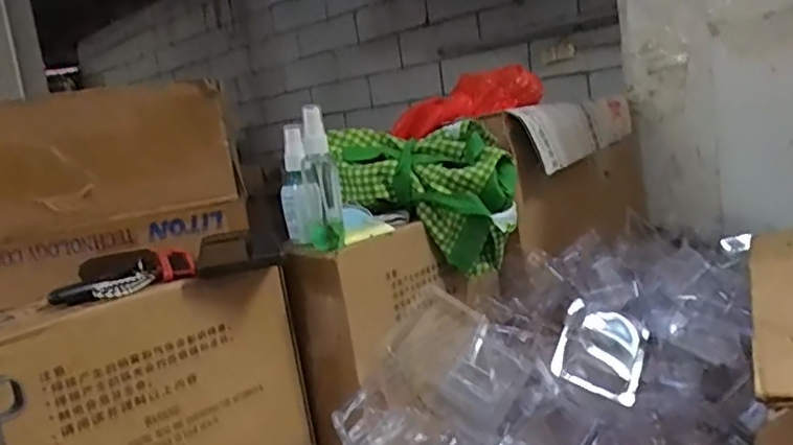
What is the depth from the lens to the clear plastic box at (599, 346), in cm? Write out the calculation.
Edges: (558, 337), (643, 369)
True size across the line of sight ≈ 8.3 cm
Size in pixels = √((643 − 558)² + (369 − 337)²) = 91 px
Focal length ≈ 650 px
Depth = focal length × true size / size in pixels = 650 × 8.3 / 91 = 59.3 cm
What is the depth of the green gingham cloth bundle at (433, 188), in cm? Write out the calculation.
Edges: (341, 186), (517, 186)
True size across the line of sight ≈ 19.3 cm
Size in pixels = 517 − 341 = 176 px
Depth = focal length × true size / size in pixels = 650 × 19.3 / 176 = 71.3 cm
